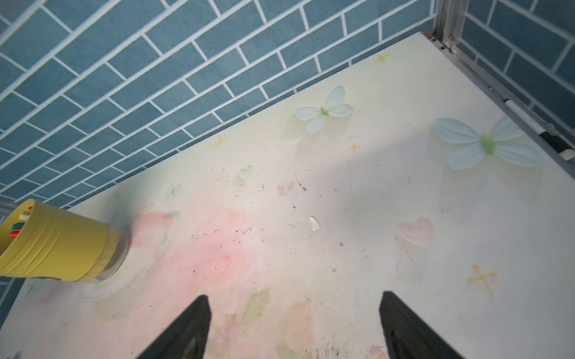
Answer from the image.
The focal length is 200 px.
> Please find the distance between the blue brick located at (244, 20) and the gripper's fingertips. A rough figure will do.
About 411 mm.
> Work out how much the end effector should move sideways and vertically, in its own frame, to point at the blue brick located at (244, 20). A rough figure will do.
Left by 82 mm, up by 169 mm.
